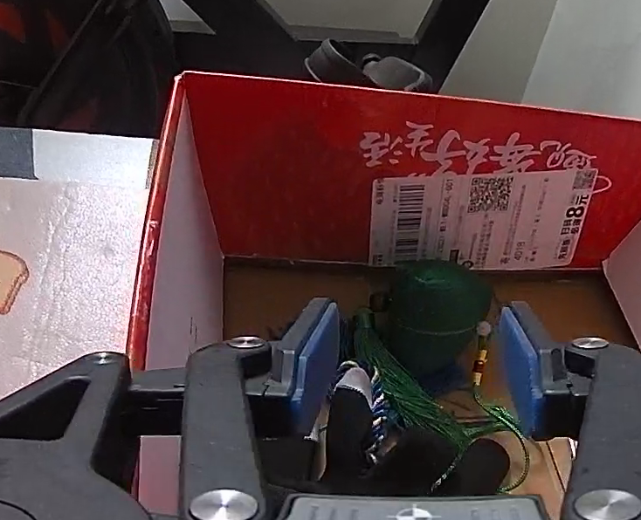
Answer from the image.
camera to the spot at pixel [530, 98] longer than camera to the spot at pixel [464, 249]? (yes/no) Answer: yes
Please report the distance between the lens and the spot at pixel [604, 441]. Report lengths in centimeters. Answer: 7.0
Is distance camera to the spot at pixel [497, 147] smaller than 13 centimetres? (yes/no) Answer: no
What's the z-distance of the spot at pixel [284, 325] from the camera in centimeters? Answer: 34.4
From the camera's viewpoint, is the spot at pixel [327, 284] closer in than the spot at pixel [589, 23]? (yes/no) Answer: yes
